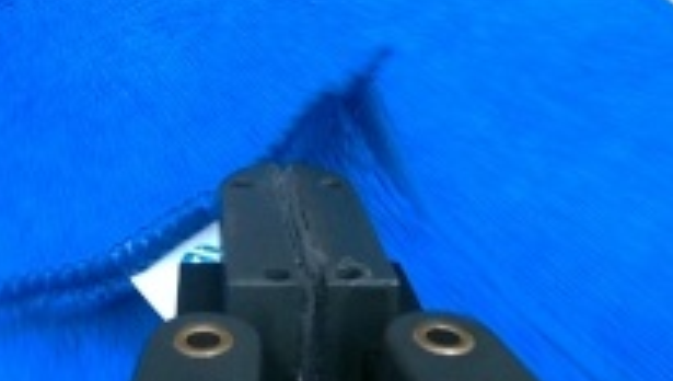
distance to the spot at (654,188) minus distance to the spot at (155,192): 2 centimeters
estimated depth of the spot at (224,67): 15 centimeters
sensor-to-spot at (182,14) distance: 16 centimeters
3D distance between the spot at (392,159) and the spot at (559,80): 5 centimeters
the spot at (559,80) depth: 17 centimeters
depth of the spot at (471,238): 15 centimeters
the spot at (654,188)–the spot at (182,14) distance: 11 centimeters
